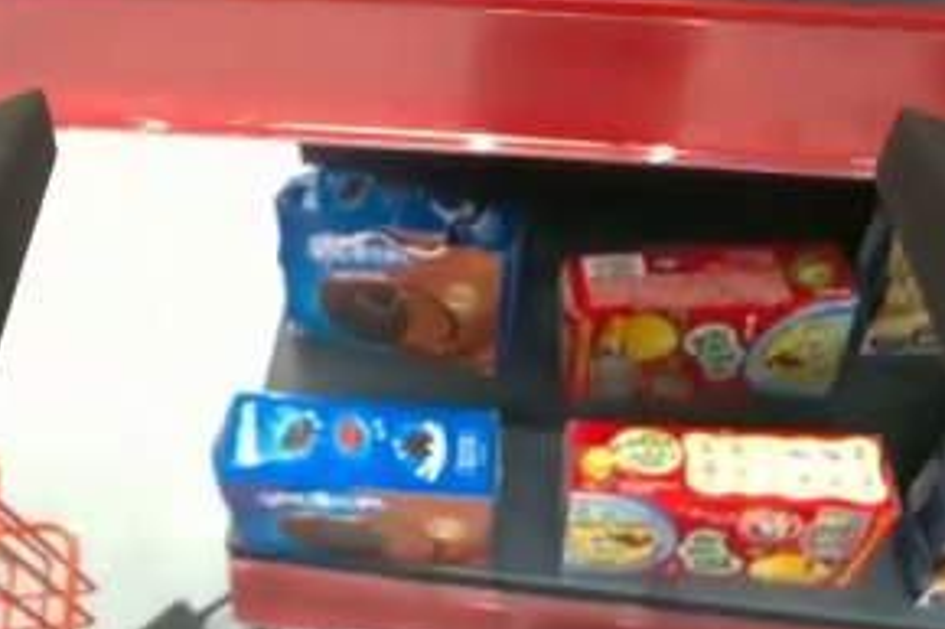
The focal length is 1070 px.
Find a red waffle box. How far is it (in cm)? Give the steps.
Pixel: (747, 506)
Edge pixels: (568, 496), (897, 513)
Size in pixels = √((897 − 568)² + (513 − 496)²) = 329 px
Physical size ≈ 14.3 cm
Depth = focal length × physical size ÷ size in pixels = 1070 × 14.3 ÷ 329 = 46.5 cm
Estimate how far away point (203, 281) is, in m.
1.303
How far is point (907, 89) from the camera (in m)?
0.231
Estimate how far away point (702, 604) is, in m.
0.516
